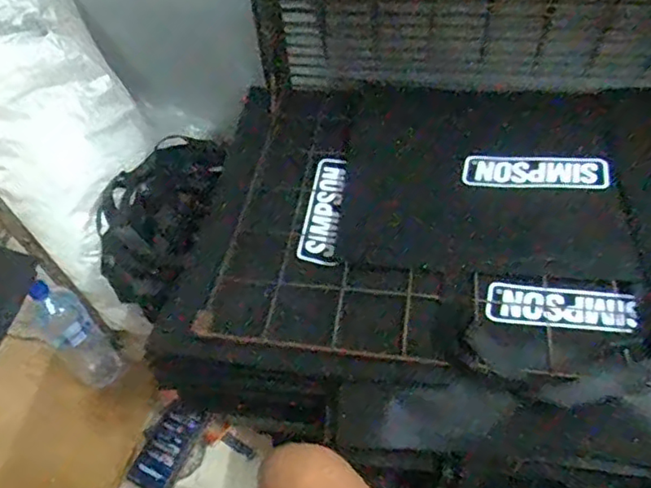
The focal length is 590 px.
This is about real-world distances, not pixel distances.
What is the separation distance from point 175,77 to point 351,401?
0.958 meters

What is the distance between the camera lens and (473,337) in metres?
0.850

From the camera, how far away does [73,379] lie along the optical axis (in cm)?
120.3

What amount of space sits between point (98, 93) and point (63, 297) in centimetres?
39.9

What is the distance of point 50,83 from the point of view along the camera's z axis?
3.664ft

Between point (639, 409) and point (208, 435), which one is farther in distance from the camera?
point (208, 435)

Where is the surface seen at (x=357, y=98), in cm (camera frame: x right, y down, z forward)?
(6.8, -31.0, 125.1)

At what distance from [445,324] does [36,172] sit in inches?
31.34

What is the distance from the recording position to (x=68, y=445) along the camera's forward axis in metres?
1.169

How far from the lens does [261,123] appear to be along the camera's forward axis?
1.349 meters

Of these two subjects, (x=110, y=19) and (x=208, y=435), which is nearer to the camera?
(x=208, y=435)

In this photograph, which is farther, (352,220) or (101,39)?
(101,39)

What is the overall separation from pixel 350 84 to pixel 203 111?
448 mm

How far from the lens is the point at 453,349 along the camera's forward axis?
83.6 cm

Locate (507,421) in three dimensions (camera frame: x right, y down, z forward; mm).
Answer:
(259, 253, 840)

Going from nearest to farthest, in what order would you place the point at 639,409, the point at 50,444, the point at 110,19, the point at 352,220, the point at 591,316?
the point at 639,409 → the point at 591,316 → the point at 352,220 → the point at 50,444 → the point at 110,19

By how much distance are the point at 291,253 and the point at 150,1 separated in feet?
2.315

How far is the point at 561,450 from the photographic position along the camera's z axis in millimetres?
829

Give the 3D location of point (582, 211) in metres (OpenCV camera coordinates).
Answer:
(0.469, -0.059, 1.079)

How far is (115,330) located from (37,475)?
306mm

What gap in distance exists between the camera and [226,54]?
1326 mm

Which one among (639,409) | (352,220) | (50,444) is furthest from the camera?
(50,444)

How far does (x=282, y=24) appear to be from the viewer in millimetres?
1146
